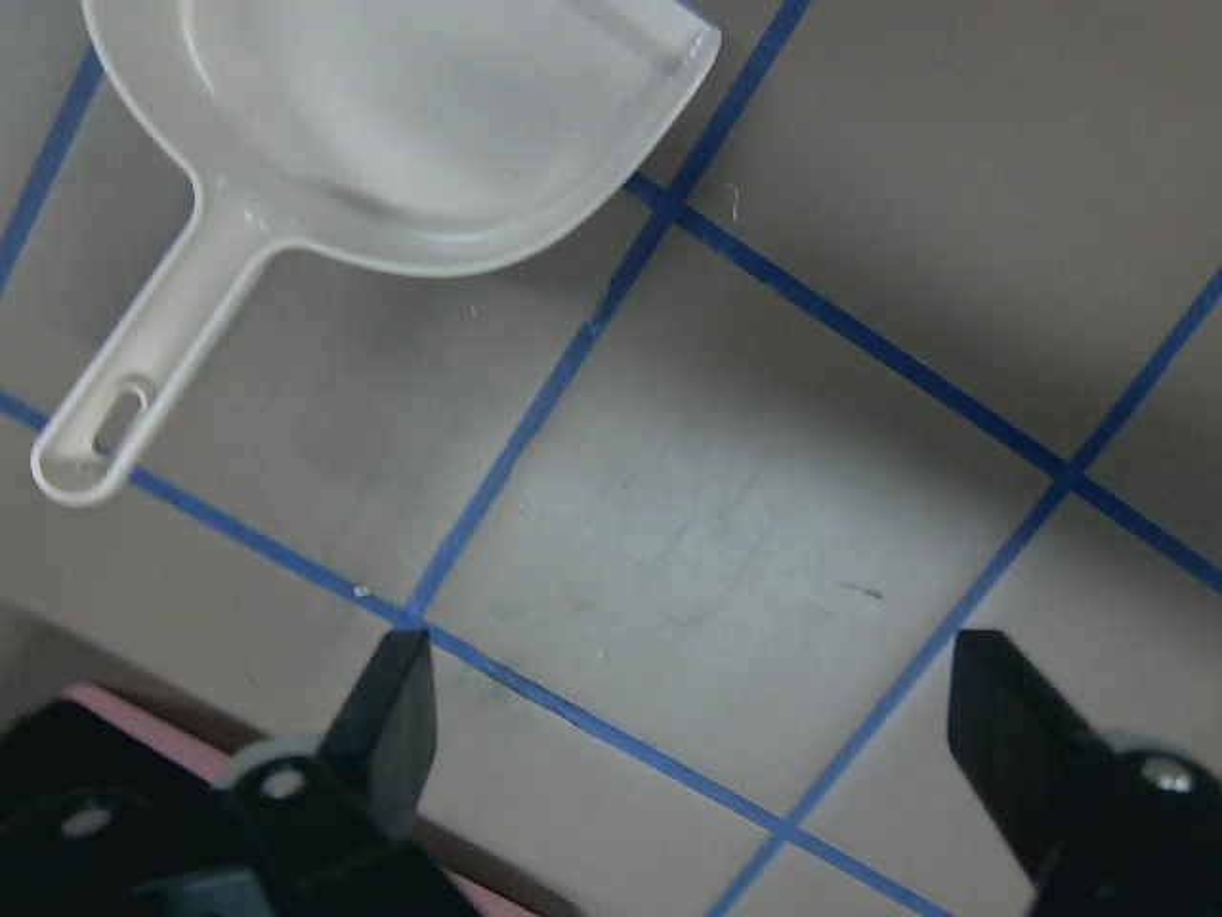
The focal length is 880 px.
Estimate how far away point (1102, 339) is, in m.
0.421
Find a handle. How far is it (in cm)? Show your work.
Location: (159, 358)
Endpoints: (54, 500), (249, 205)
Apparent size = sqrt((249 - 54)^2 + (500 - 205)^2) = 354 px
Physical size: about 16.4 cm
Distance = focal length * physical size / apparent size = 880 * 16.4 / 354 = 40.8 cm
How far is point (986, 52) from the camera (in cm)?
39.8
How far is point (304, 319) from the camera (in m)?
0.402
